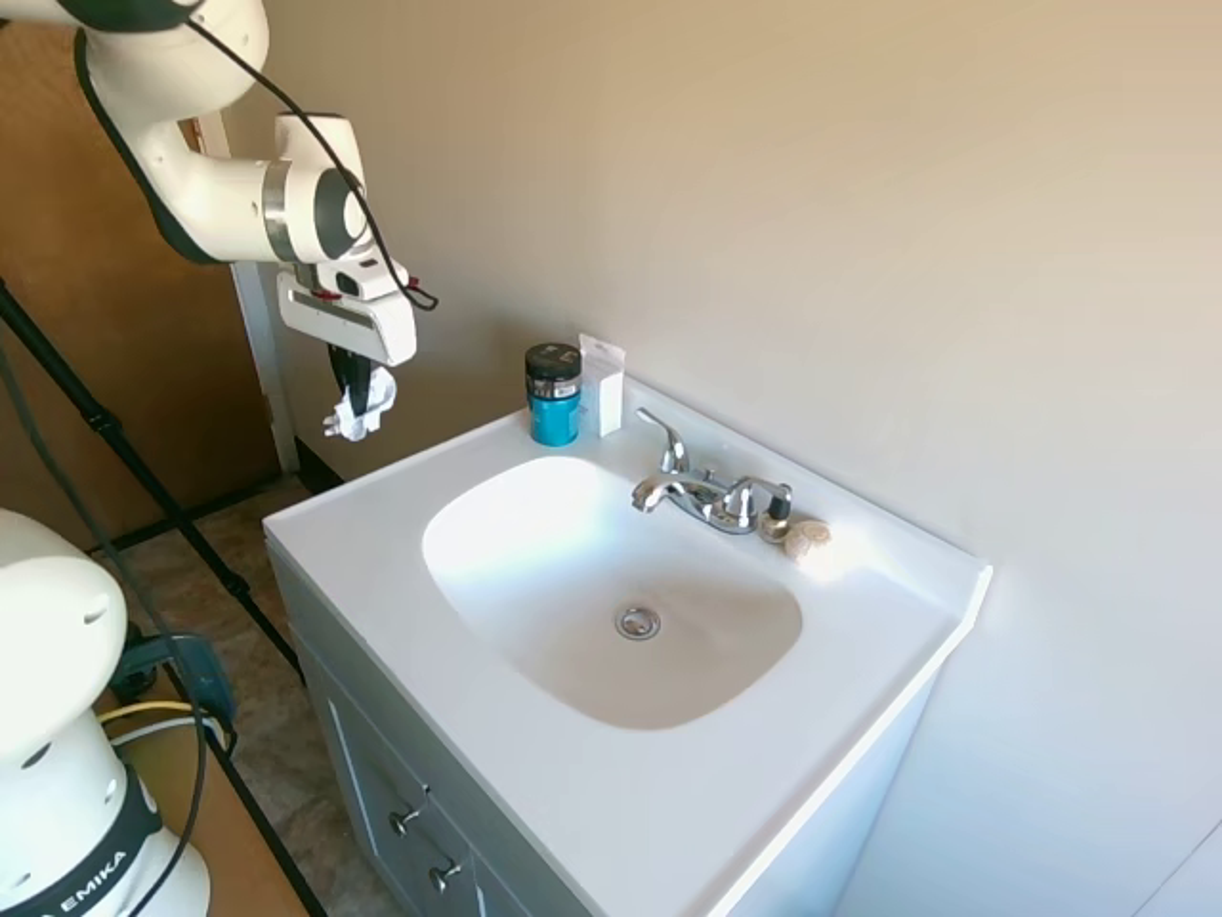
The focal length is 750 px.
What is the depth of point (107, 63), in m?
0.502
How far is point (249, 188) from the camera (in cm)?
68.4
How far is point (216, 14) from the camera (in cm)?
47.0
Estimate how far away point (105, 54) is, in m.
0.491
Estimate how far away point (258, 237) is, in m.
0.697
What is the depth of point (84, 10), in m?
0.336
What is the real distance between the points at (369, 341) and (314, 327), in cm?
9.9
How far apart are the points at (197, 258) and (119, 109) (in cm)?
18.7
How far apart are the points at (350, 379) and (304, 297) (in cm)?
10.7
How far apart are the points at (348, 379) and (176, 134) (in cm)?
33.0
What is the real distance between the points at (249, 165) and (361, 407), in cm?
32.0
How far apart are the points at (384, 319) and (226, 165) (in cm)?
20.2
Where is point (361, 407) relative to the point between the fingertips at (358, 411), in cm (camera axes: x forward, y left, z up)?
-1.0, -0.8, 0.4
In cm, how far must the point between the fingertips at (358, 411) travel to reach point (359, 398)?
2.8
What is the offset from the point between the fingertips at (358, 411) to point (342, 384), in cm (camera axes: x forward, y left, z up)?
-2.6, 1.0, 3.1
